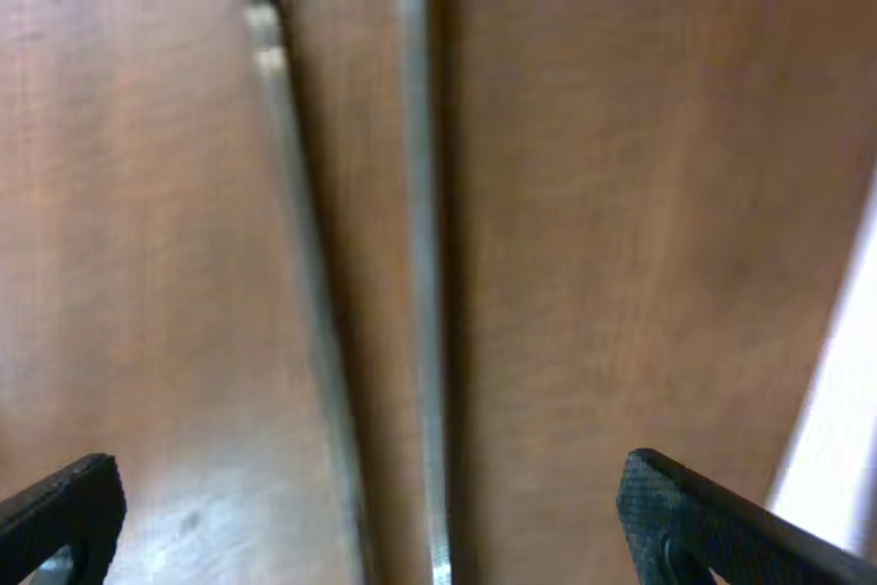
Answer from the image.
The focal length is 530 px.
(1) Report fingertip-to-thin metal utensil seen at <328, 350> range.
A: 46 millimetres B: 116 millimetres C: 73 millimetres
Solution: A
